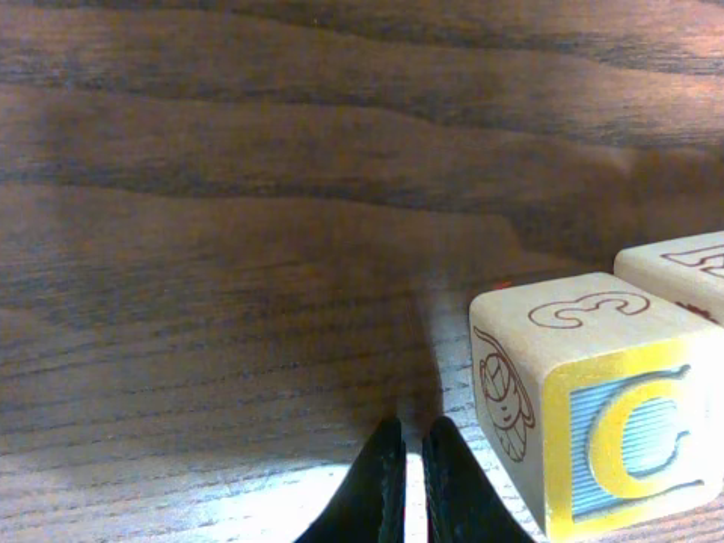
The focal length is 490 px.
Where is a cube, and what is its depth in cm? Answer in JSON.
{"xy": [595, 356], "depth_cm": 6.5}
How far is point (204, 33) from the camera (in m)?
0.072
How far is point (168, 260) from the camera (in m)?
0.079
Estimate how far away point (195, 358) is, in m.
0.084
